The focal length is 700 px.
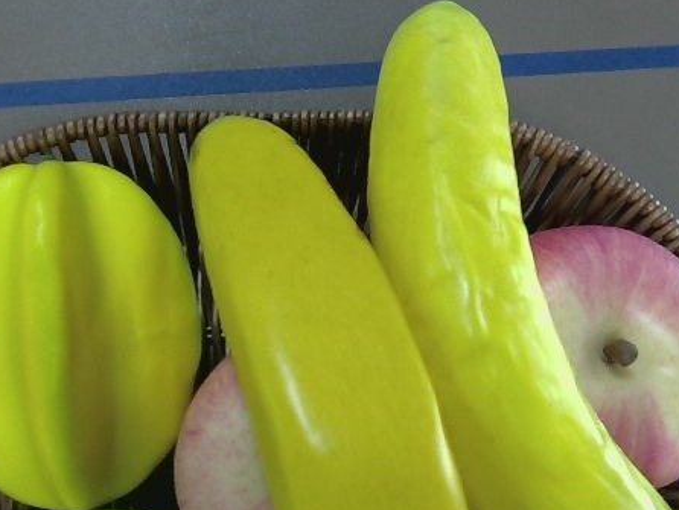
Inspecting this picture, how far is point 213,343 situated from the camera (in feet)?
0.82

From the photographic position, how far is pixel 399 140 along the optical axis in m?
0.19

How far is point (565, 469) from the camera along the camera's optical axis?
0.507ft

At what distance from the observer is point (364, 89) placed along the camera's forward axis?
0.952 ft

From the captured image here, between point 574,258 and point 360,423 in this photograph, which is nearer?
point 360,423

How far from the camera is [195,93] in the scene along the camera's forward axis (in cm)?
28.4

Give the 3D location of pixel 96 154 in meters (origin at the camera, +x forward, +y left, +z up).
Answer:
(0.233, 0.080, 0.033)

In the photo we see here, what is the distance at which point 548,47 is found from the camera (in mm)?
302

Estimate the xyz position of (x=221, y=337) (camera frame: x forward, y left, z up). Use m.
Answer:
(0.252, 0.042, -0.030)

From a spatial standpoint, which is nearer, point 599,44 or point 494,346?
point 494,346

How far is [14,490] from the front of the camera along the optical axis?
20.0 centimetres

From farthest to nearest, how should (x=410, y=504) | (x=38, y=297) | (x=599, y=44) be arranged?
1. (x=599, y=44)
2. (x=38, y=297)
3. (x=410, y=504)

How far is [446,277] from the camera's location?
16.5 centimetres

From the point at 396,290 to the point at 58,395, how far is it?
9.3cm

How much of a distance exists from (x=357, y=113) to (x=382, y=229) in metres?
0.07

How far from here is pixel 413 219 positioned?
174 millimetres

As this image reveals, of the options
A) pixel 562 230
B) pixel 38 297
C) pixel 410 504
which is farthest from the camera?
pixel 562 230

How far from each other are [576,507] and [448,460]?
0.04m

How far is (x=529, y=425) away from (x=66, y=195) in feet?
0.44

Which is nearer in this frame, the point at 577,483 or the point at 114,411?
the point at 577,483

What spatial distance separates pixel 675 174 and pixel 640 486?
0.572 ft

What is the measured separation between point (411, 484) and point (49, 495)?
11.6 centimetres

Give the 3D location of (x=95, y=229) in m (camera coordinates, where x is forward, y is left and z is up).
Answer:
(0.196, 0.068, 0.007)
